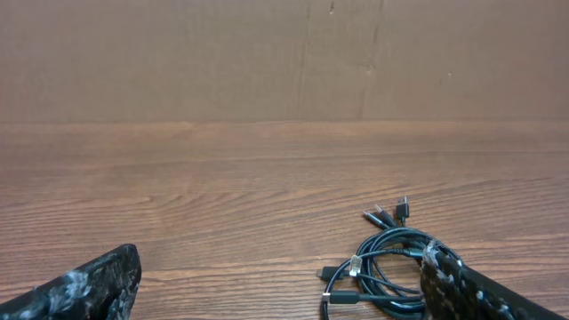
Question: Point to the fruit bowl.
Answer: Not in the image

